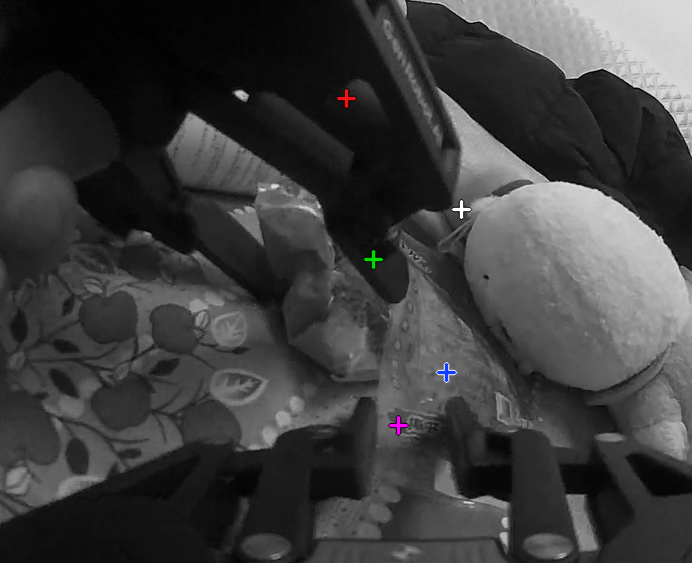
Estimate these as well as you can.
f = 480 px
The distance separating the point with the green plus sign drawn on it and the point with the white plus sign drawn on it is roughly 171mm.
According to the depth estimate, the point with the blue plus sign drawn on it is 198mm from the camera.
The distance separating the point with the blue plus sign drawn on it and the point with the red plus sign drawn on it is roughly 131mm.
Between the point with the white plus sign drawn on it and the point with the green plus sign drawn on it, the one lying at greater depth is the point with the white plus sign drawn on it.
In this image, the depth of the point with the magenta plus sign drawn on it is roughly 177mm.
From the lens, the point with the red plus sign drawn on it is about 103mm away.
